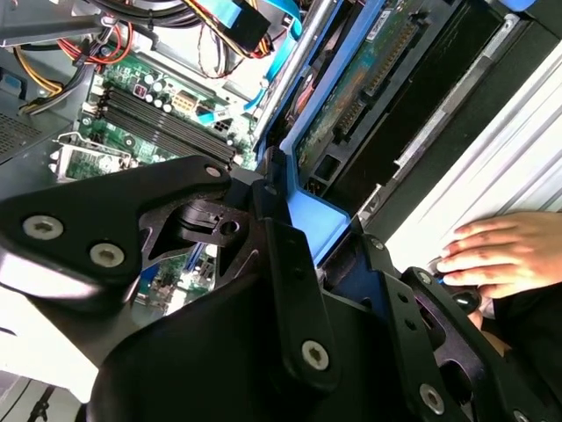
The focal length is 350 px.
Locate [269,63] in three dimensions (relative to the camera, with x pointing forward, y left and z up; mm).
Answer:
(320, 10, 134)

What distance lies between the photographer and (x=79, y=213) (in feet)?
0.237

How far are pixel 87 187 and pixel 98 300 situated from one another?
1.12 inches

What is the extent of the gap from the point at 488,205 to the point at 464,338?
0.364m

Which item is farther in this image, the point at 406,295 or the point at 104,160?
the point at 104,160

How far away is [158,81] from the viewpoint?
0.321 m

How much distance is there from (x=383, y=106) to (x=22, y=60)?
0.289 meters

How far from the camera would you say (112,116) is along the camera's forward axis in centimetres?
33.2

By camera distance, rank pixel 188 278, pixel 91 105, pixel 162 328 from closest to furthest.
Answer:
pixel 162 328
pixel 91 105
pixel 188 278

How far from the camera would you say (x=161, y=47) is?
31.6 centimetres

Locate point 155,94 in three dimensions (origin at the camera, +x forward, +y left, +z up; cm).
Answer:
(32.3, 11.6, 10.7)

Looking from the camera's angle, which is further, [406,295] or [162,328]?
[406,295]

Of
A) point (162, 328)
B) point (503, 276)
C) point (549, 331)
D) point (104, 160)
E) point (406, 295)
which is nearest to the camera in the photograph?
point (162, 328)

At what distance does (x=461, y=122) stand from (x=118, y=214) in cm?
17.4

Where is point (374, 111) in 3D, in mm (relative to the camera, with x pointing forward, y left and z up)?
(127, -35, 36)

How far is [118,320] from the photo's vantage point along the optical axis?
0.226 feet

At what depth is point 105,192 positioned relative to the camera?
0.081 meters

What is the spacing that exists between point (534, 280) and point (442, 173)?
0.287m

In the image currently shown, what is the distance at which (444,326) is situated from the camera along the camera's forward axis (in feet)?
0.345

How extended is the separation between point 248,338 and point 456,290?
412 millimetres

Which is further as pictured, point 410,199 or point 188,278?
point 188,278

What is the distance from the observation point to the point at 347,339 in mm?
81

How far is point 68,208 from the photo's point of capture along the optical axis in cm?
7.2
